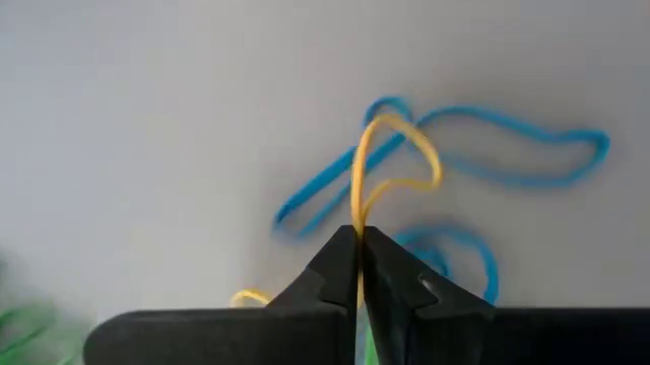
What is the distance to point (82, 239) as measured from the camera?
164mm

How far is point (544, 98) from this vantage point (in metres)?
0.137

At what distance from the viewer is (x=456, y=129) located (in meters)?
0.141

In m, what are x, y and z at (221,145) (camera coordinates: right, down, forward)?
(-0.050, -0.019, 0.154)

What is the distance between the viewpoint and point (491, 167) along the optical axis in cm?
14.0

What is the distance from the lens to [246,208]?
154 millimetres

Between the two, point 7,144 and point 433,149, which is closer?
point 433,149

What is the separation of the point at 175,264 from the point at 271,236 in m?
0.050

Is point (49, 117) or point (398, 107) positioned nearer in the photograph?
point (398, 107)

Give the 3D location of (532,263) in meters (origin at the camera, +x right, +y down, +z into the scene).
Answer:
(0.087, 0.033, 0.139)

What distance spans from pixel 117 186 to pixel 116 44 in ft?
0.229

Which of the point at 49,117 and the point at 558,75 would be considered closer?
the point at 558,75

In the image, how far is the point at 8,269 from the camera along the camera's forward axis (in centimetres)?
16.9

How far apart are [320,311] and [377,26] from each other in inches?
5.50

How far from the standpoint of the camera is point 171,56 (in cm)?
15.6

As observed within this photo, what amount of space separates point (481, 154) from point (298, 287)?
0.109 m

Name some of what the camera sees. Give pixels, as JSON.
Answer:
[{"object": "thin yellow rubber band", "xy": [388, 163]}]

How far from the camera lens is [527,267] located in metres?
0.139
